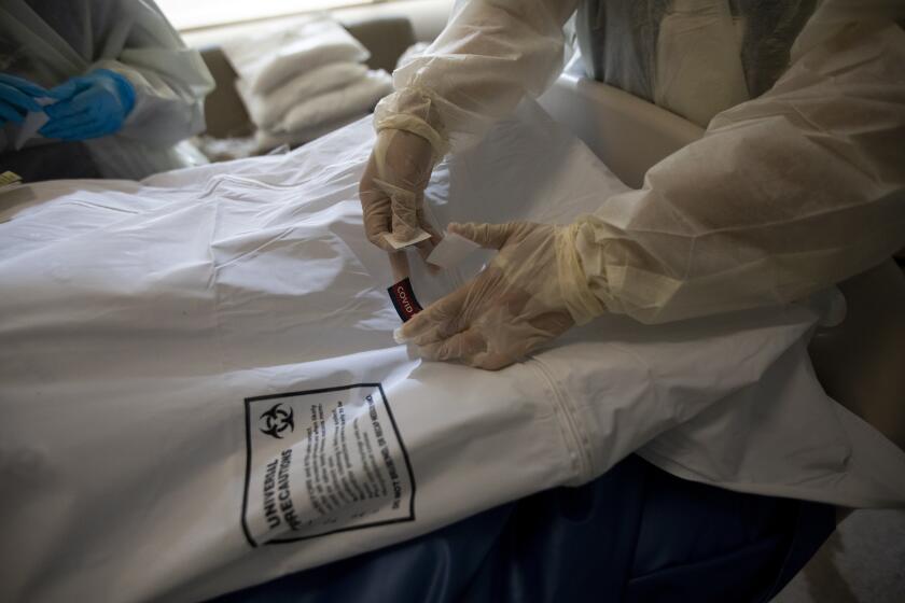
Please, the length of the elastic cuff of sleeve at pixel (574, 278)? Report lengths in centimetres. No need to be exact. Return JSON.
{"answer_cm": 9}
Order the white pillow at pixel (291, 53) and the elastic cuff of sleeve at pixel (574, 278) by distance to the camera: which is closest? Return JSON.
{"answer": "elastic cuff of sleeve"}
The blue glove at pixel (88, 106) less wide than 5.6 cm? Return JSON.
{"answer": false}
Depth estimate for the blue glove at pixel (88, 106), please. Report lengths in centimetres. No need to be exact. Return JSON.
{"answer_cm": 78}
